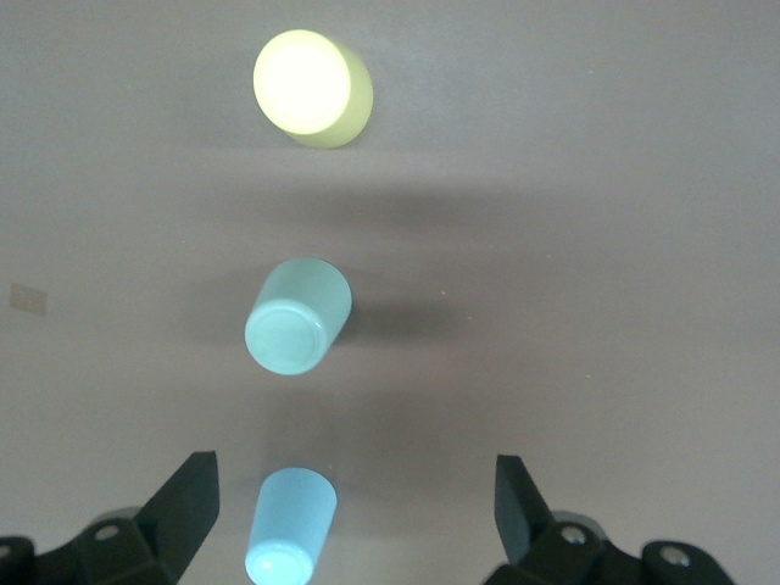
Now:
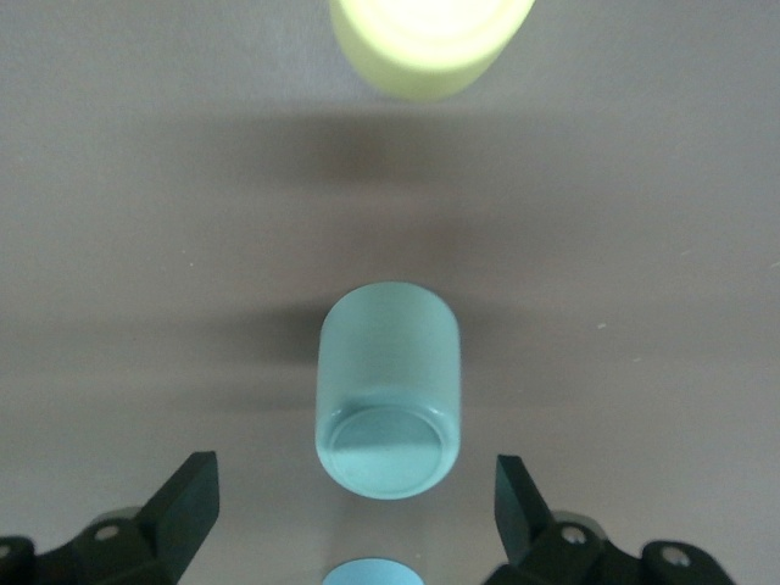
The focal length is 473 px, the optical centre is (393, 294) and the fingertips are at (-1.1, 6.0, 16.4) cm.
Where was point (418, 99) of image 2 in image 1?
[321, 147]
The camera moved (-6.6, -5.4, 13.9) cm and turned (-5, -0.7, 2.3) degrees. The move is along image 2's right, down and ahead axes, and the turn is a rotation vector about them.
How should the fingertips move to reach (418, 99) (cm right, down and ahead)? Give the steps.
In image 1: (321, 147)
Lens distortion: small
Without the rotation = (321, 147) rotated by (5, 0.7, -2.3) degrees = (318, 104)
Shift in x = 318 − 418 = -100 px
Pixels from centre = 318 − 393 = -75 px
Depth = (focal length × move right − pixels from centre × move ahead) ÷ shift = (473 × (-6.6) − (-75) × 13.9) ÷ (-100) = (-3121.8 − (-1042.5)) ÷ (-100) = -2079.3 ÷ (-100) = 20.8 cm
Right of the camera = (x − centre x) × depth ÷ focal length = (418 − 393) × 20.8 ÷ 473 = 1.1 cm
Down from the camera = (y − centre y) × depth ÷ focal length = (99 − 294) × 20.8 ÷ 473 = -8.6 cm
From the fingertips = (right, down, depth) − fingertips = (1.1, -8.6, 20.8) − (-1.1, 6.0, 16.4) = (2.2, -14.6, 4.4) cm
Between the fingers? no
